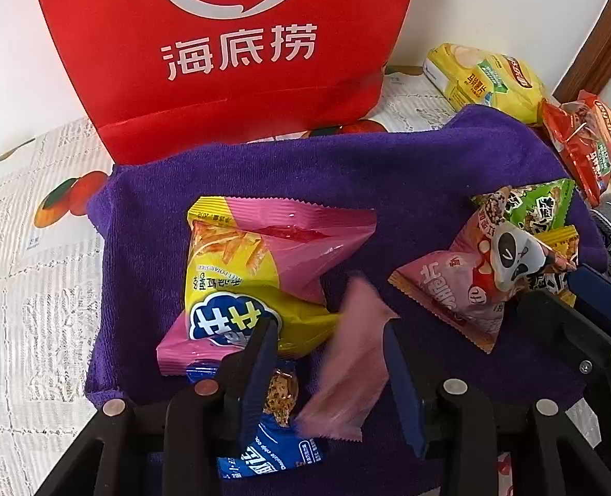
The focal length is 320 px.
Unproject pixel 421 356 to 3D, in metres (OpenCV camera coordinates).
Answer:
(0.036, 0.034, 0.090)

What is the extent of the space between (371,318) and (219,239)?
0.240 feet

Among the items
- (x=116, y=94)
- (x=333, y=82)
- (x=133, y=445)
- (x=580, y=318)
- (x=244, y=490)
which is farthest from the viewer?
(x=333, y=82)

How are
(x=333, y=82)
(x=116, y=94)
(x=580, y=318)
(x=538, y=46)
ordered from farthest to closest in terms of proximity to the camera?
(x=538, y=46) > (x=333, y=82) > (x=116, y=94) > (x=580, y=318)

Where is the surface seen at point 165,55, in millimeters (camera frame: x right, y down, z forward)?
(-85, -112, 149)

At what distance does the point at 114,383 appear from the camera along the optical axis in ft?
0.387

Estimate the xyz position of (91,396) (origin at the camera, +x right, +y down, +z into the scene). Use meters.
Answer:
(-0.101, 0.068, 0.112)

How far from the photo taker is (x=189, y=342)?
0.138 m

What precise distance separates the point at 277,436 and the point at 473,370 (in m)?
0.120

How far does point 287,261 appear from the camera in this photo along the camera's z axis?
0.416 feet

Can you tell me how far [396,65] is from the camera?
0.323 m

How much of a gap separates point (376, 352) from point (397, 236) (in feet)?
0.302

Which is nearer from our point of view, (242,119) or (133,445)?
(133,445)

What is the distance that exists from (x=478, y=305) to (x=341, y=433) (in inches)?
3.73

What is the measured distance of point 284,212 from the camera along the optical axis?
15.1 centimetres

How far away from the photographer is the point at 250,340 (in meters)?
0.102

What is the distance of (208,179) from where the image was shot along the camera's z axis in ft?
0.622

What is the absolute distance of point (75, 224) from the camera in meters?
0.200

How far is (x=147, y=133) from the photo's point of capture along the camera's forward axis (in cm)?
20.0

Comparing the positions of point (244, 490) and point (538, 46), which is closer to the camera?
point (244, 490)

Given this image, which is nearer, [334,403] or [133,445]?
[133,445]

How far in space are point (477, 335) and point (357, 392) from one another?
0.288 feet

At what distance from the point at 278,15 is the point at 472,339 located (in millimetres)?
225
